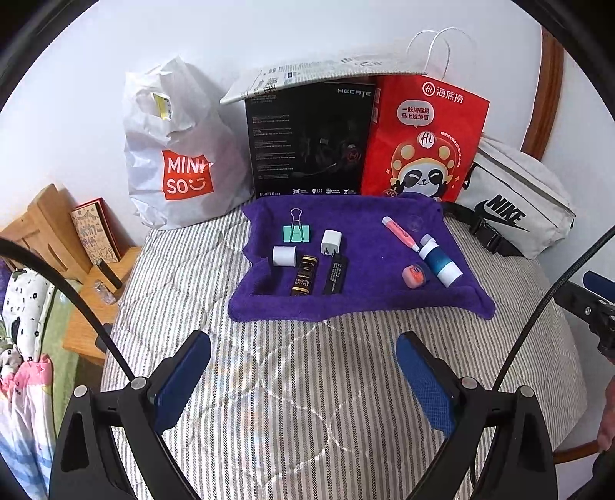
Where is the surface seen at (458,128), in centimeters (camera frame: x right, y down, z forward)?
(28.8, -25.8, 31.2)

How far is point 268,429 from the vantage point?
213 millimetres

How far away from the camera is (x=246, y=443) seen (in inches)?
7.86

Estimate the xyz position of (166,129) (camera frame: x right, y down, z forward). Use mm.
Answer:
(-170, -171, 220)

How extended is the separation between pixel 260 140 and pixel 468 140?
397mm

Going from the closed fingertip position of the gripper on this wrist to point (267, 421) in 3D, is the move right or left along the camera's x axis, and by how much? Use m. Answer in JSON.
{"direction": "left", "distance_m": 0.040}

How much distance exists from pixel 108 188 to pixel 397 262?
2.423 ft

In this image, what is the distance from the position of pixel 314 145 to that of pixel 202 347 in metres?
0.37

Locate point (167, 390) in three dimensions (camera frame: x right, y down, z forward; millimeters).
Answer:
(-48, 44, 65)

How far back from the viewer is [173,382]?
0.229 feet

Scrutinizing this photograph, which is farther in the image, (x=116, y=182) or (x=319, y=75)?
(x=116, y=182)

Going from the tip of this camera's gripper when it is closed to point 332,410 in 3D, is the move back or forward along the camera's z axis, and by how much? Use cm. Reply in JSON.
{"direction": "forward", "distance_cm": 9.7}

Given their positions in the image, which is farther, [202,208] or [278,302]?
[202,208]

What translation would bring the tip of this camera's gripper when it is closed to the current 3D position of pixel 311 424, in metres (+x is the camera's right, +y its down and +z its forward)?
(0.009, 0.138, 0.086)

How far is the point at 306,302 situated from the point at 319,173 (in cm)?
25.6

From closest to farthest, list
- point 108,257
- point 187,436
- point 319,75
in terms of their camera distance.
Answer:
point 187,436 < point 319,75 < point 108,257

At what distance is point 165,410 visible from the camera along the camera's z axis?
0.06 metres

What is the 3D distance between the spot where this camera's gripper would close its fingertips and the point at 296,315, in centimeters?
16.3

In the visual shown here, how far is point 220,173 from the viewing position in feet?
1.10

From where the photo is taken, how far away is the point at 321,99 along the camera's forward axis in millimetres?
304

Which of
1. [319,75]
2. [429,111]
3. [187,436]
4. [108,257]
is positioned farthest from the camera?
[108,257]

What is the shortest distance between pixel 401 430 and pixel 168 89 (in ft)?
1.57

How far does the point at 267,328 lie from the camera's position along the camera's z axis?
293 millimetres

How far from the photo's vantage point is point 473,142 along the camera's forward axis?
32.9 cm

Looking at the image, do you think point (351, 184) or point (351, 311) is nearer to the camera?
point (351, 311)

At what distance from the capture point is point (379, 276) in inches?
13.29

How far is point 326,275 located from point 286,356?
5.05 inches
